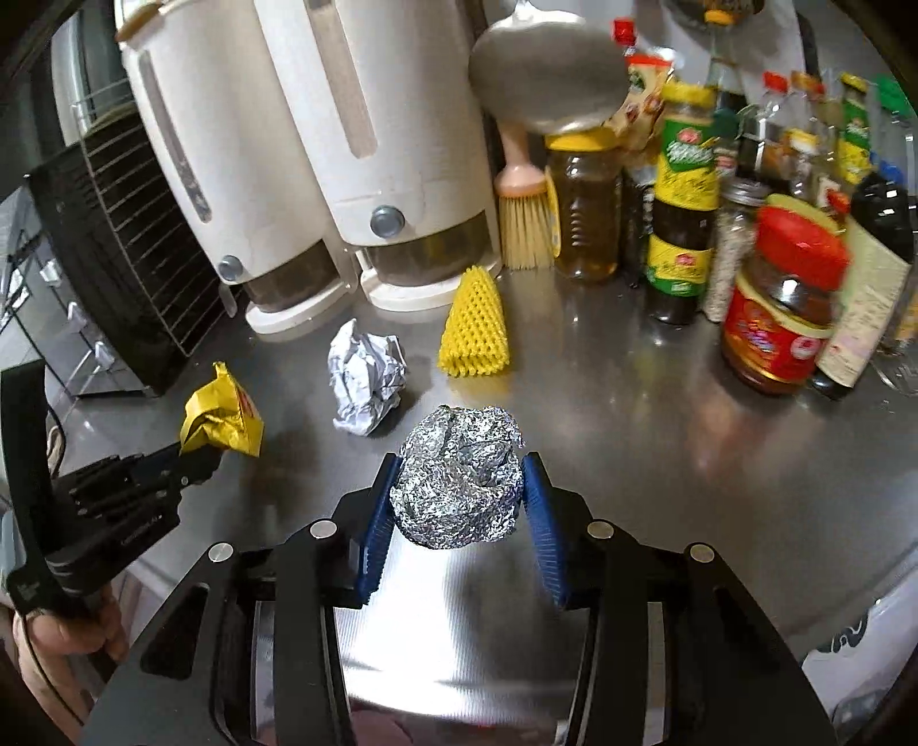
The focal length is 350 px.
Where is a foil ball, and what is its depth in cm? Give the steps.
Pixel: (459, 477)
Edges: (397, 477), (523, 477)
Size in the image = 523 - 397 = 126 px
Physical size ≈ 3.9 cm
Distance = focal length * physical size / size in the image = 350 * 3.9 / 126 = 10.8 cm
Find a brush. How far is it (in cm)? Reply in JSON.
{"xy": [522, 213], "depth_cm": 29.4}
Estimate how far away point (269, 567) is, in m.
0.065
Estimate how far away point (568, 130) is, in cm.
20.8
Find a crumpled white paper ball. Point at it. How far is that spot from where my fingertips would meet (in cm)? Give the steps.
Where the fingertips would meet: at (460, 474), depth ≈ 12.9 cm
Crumpled white paper ball: at (368, 376), depth ≈ 20.9 cm
Ahead = object depth - fingertip depth = 20.9 - 12.9 = 8.0 cm
Right of the fingertips ≈ -5.5 cm
Down from the fingertips ≈ -3.7 cm
Straight-line distance = sqrt(ahead^2 + right^2 + down^2) = sqrt(8.0^2 + (-5.5)^2 + (-3.7)^2) = 10.4 cm
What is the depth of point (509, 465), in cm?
10.9
